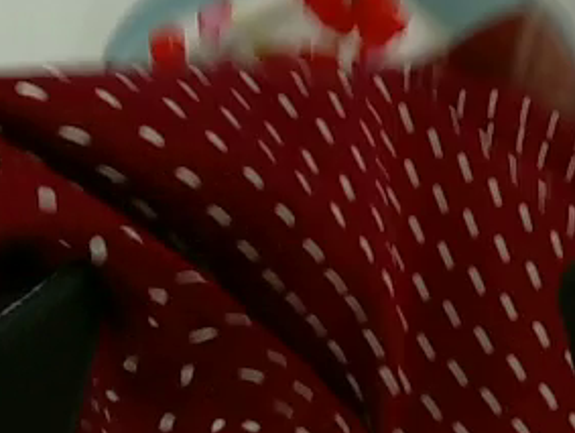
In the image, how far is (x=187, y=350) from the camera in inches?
6.02

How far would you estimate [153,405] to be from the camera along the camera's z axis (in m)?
0.160

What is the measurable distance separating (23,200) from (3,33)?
475mm

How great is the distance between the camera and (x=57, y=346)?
5.15 inches

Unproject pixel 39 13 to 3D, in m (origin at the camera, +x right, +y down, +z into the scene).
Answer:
(-0.174, -0.144, 0.567)

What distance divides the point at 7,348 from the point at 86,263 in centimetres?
3.3

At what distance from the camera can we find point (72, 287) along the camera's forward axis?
13.7 cm

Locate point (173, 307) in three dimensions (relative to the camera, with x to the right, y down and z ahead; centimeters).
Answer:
(-2.1, 1.7, 14.8)

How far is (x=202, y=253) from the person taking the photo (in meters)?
0.157

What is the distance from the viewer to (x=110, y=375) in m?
0.157

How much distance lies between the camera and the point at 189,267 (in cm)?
14.4

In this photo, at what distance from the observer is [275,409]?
159 mm

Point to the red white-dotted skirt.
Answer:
(303,216)
